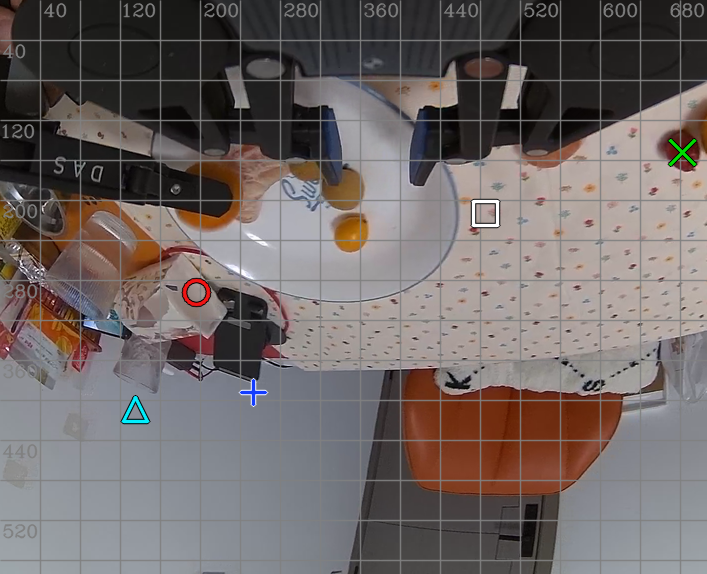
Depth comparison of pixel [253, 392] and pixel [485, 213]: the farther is pixel [253, 392].
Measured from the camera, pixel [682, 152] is 144 millimetres away.
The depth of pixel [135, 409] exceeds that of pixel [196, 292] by 382 millimetres.
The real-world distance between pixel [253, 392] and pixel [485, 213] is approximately 1047 millimetres.
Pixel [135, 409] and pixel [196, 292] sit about 605 millimetres from each other.
